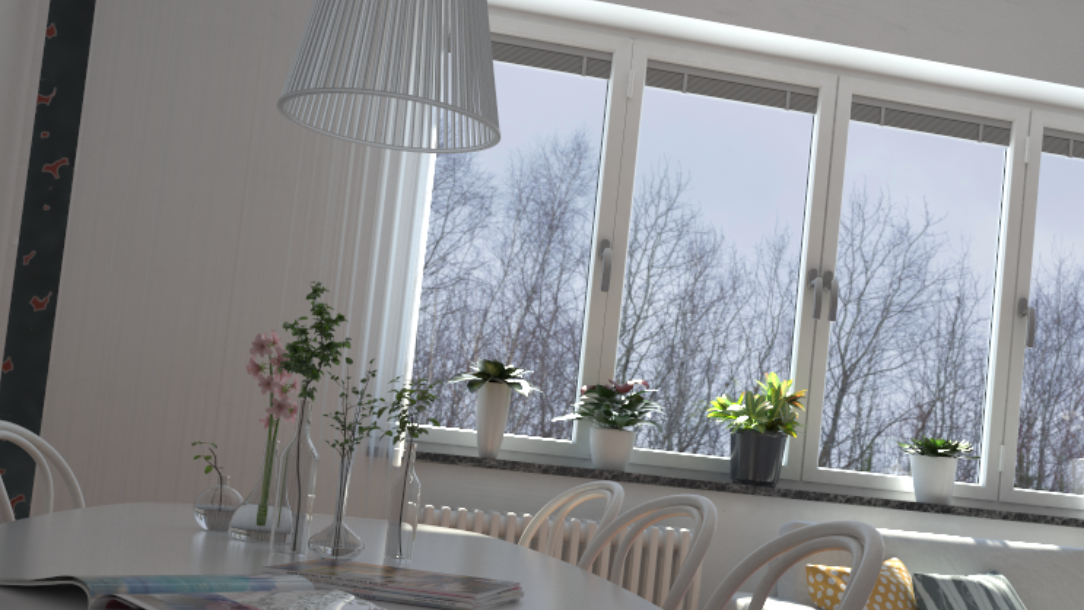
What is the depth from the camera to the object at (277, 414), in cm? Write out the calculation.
Edges: (276, 332), (253, 539)
Physical span parallel to the image plane ≈ 34.7 cm
Span in pixels = √((276 − 253)² + (539 − 332)²) = 208 px
Focal length ≈ 1290 px
Distance = focal length × physical span / span in pixels = 1290 × 34.7 / 208 = 215.2 cm
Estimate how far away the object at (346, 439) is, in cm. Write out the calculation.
Edges: (368, 362), (342, 559)
Physical span parallel to the image plane ≈ 29.8 cm
Span in pixels = √((368 − 342)² + (559 − 362)²) = 199 px
Distance = focal length × physical span / span in pixels = 1290 × 29.8 / 199 = 193.2 cm
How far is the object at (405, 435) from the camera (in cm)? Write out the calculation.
Edges: (408, 379), (408, 562)
Physical span parallel to the image plane ≈ 29.6 cm
Span in pixels = 562 − 379 = 183 px
Distance = focal length × physical span / span in pixels = 1290 × 29.6 / 183 = 208.7 cm
